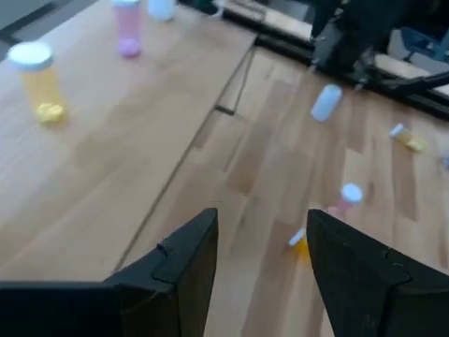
### Does a push to the left in the image carry the pink bottle at (131, 20) away from or toward the yellow bottle at (29, 54)?
toward

### Which way, leftward or rightward in the camera's view, must the pink bottle at (131, 20) be slid to knock into the yellow bottle at (29, 54)?
leftward

